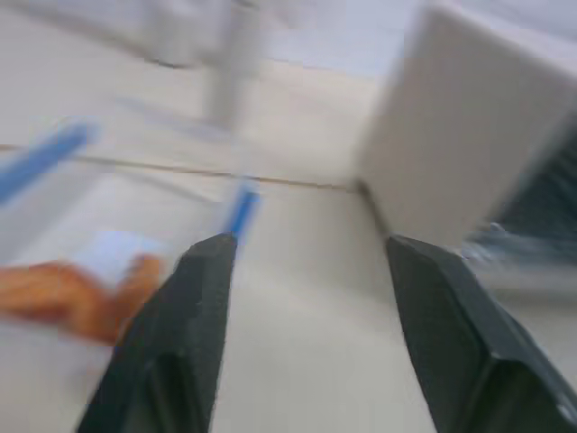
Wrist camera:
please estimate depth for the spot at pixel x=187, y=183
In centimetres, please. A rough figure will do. 31 cm.
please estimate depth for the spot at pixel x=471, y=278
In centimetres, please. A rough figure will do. 7 cm.
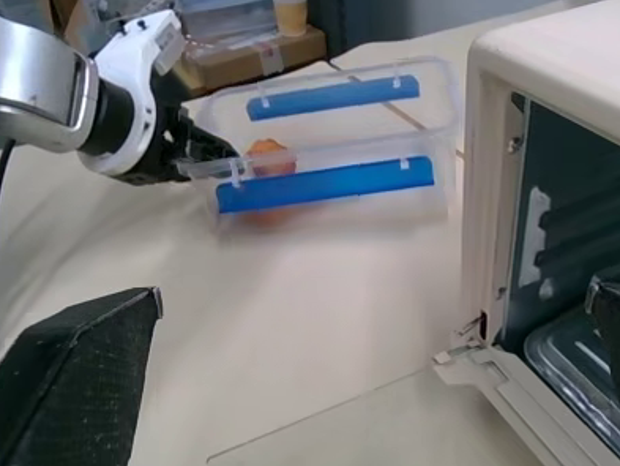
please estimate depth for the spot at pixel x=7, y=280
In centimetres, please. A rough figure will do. 47 cm.
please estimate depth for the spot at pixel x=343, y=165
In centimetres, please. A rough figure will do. 45 cm.
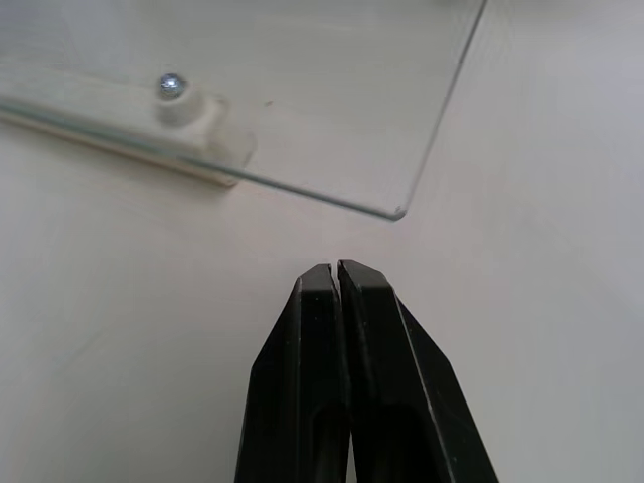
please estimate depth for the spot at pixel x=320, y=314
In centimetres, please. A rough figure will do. 7 cm.
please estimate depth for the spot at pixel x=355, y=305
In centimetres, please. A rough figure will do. 7 cm.
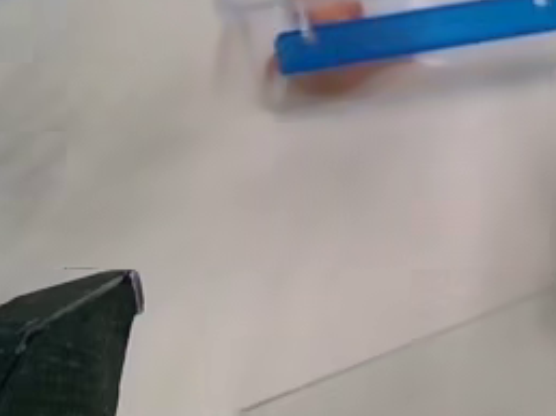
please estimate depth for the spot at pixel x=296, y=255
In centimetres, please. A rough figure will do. 39 cm.
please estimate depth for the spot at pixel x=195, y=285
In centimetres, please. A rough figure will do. 39 cm.
